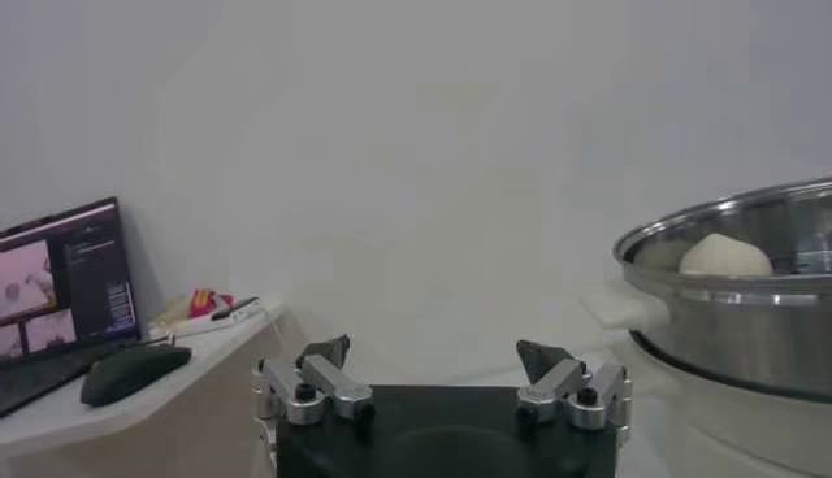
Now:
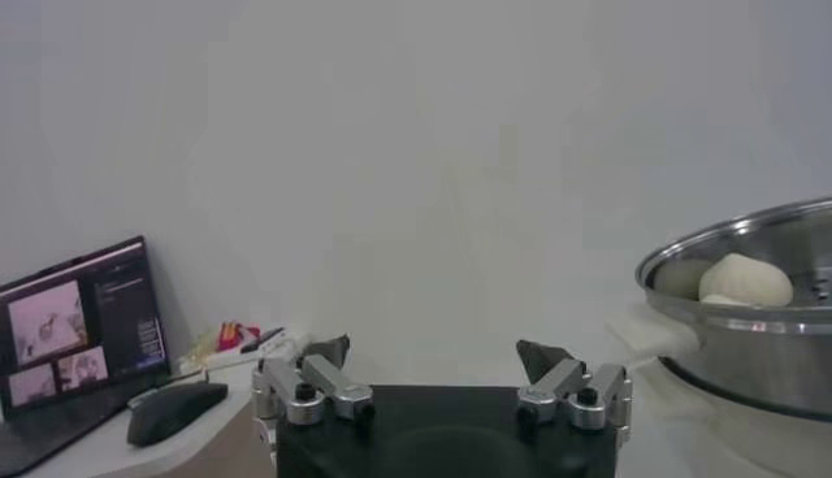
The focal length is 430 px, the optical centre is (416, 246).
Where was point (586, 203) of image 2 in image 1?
[573, 182]
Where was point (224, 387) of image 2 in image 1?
[187, 351]
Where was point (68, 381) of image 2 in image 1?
[35, 342]
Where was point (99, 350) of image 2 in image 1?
[67, 312]
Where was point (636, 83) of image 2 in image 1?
[630, 60]
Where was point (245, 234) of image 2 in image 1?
[221, 199]
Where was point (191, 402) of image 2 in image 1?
[151, 363]
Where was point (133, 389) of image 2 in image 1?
[100, 351]
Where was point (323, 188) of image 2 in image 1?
[303, 155]
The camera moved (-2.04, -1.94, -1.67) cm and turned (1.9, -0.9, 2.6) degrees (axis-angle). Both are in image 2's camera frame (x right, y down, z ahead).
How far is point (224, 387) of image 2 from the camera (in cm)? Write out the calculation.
In image 1: (187, 351)
Lens distortion: small
With the camera's turn undone = (187, 351) rotated by (-1.9, 0.9, -2.6) degrees = (199, 375)
Parallax in x = 199 - 224 = -25 px
Pixels from centre = 199 - 416 = -217 px
Depth = (focal length * move right - pixels from centre * move ahead) / parallax = (430 * (-2.04) - (-217) * (-1.67)) / (-25) = (-877.2 - 362.39) / (-25) = -1239.59 / (-25) = 49.6 cm
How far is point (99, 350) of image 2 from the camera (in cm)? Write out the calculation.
In image 1: (67, 312)
Lens distortion: small
With the camera's turn undone = (67, 312) rotated by (-1.9, 0.9, -2.6) degrees = (80, 341)
Parallax in x = 80 - 99 = -19 px
Pixels from centre = 80 - 416 = -336 px
Depth = (focal length * move right - pixels from centre * move ahead) / parallax = (430 * (-2.04) - (-336) * (-1.67)) / (-19) = (-877.2 - 561.12) / (-19) = -1438.32 / (-19) = 75.7 cm
